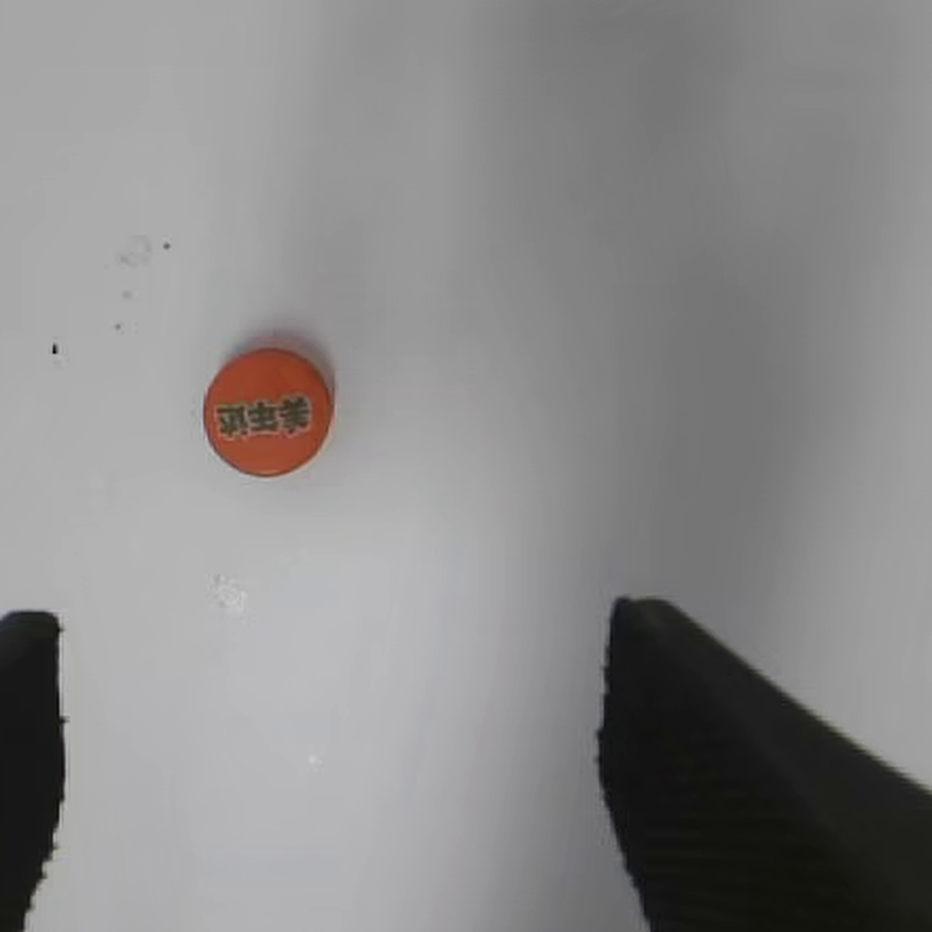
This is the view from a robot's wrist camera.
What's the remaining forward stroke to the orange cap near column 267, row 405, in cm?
About 12.0 cm, forward only.
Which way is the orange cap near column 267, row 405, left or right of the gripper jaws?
left
